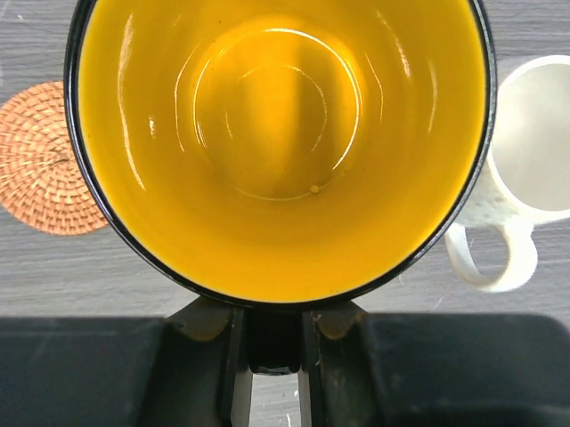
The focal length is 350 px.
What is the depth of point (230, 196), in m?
0.126
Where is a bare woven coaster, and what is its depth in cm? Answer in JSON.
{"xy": [44, 191], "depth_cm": 22.1}
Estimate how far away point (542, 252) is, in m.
0.279
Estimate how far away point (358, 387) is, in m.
0.053
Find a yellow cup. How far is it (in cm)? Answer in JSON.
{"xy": [281, 150], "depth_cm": 13.5}
